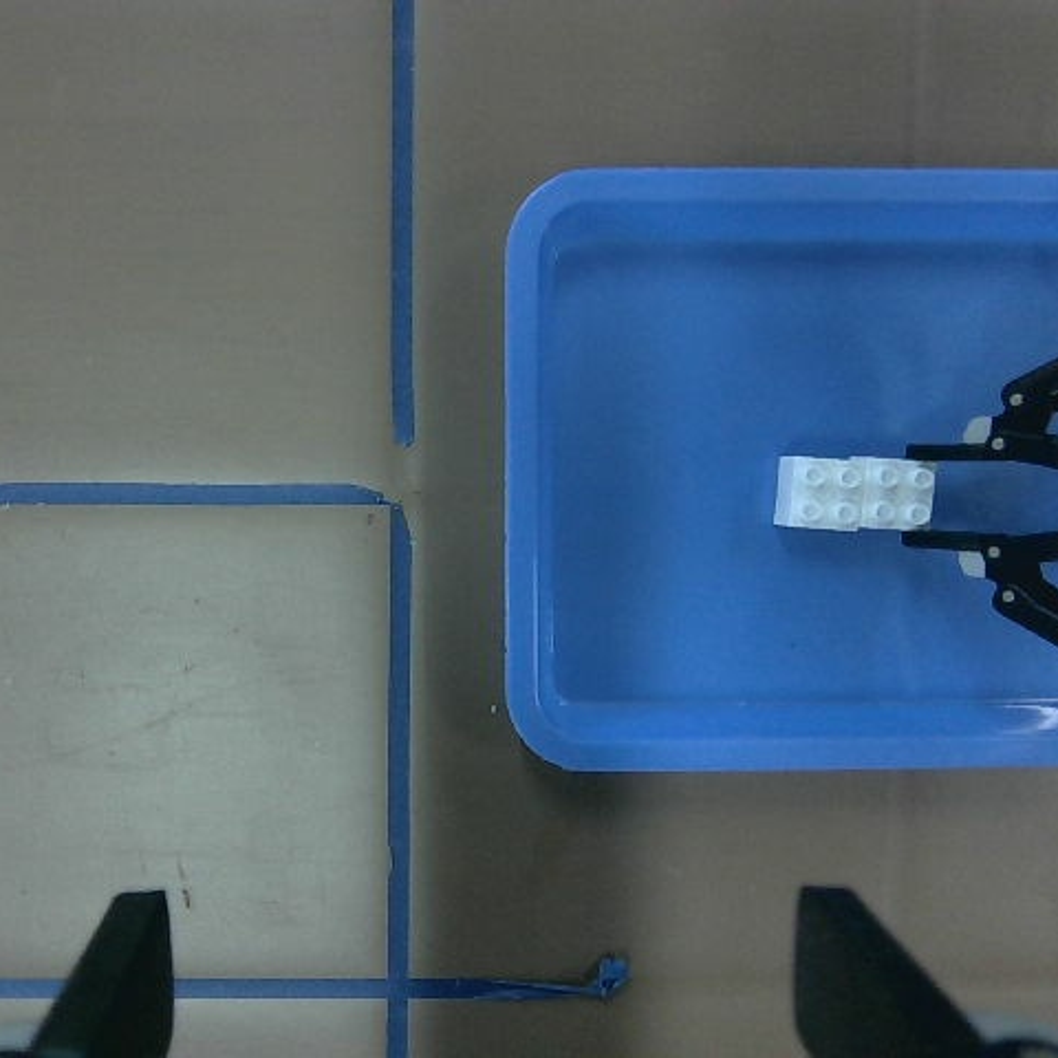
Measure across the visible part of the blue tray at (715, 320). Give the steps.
Real size ≈ 26.3 cm
Edge pixels: (807, 170), (807, 768)
Apparent size = 768 − 170 = 598 px
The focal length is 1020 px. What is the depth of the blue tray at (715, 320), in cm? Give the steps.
Depth = focal length × real size ÷ apparent size = 1020 × 26.3 ÷ 598 = 44.9 cm
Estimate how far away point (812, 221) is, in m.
0.463
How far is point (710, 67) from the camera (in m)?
0.470
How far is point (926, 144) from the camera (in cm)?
47.3
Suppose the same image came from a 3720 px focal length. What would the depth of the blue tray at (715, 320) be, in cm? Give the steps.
Depth = focal length × real size ÷ apparent size = 3720 × 26.3 ÷ 598 = 163.6 cm
